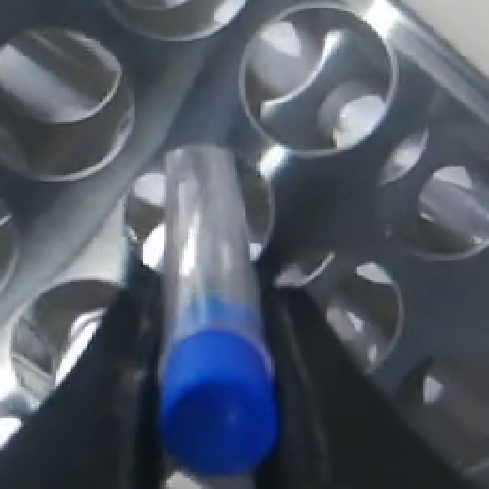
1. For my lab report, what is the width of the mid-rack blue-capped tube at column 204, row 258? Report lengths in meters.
0.011 meters
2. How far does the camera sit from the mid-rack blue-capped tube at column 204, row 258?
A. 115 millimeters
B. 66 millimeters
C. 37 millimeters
A
